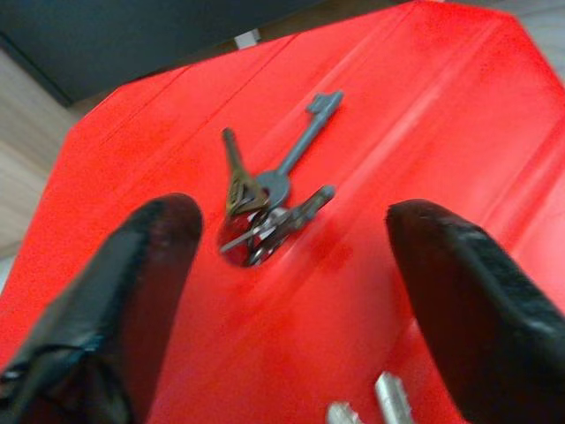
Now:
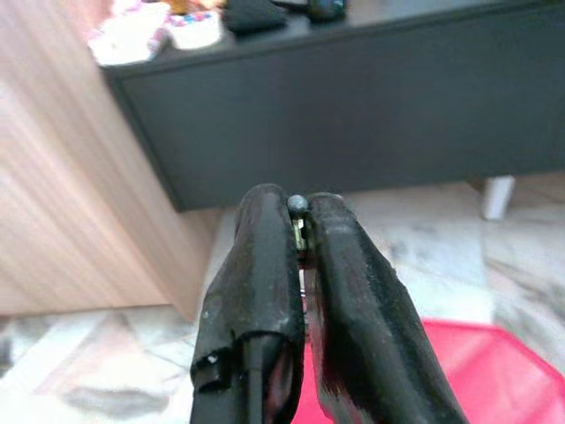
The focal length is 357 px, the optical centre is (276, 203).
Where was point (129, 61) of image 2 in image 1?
out of view
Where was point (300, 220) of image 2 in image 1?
moved
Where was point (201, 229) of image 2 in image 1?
hidden
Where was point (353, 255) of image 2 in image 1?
on the gripper
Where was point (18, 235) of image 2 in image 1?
out of view
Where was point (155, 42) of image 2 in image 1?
out of view
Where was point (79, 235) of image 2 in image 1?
out of view
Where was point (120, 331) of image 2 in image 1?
hidden
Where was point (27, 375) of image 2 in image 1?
out of view
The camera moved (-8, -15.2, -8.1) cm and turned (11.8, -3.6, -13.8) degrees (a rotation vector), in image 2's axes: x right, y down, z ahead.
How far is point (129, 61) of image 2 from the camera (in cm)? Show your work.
Same point in image 1: out of view, so can't triangulate
Depth by eye ≈ 61.3 cm
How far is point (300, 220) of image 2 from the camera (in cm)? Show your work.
Same point in image 1: it moved, so can't triangulate
Depth by eye ≈ 8.8 cm
